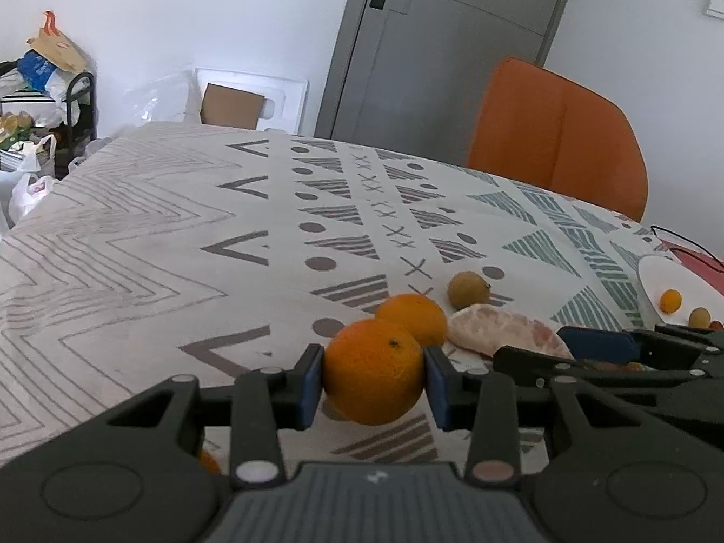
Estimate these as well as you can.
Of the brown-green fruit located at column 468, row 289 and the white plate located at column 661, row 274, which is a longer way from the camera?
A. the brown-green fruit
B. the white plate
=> B
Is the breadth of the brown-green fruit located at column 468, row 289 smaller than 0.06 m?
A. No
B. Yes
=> B
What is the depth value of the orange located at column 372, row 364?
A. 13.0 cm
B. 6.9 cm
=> A
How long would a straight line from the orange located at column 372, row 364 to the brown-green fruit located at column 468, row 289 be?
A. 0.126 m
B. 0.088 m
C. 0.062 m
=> A
